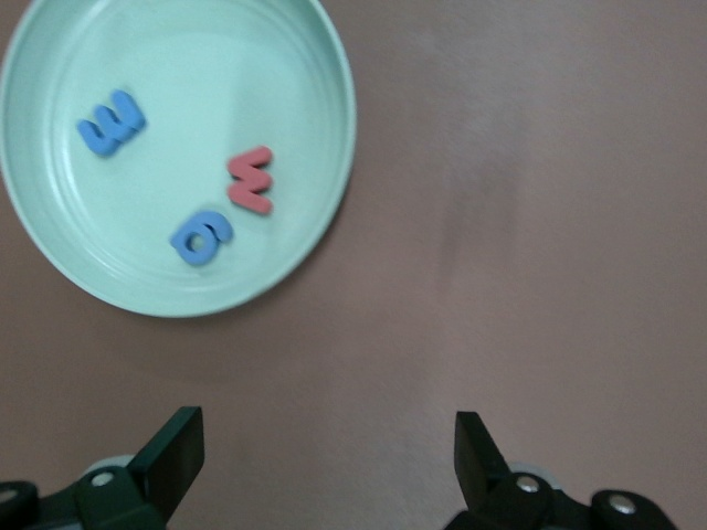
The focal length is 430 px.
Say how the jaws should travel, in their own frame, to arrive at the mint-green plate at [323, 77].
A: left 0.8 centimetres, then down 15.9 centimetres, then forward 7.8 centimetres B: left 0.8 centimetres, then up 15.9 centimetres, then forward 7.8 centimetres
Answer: B
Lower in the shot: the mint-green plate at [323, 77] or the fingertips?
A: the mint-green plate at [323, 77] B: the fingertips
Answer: B
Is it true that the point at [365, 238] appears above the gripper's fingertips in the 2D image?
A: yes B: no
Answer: A
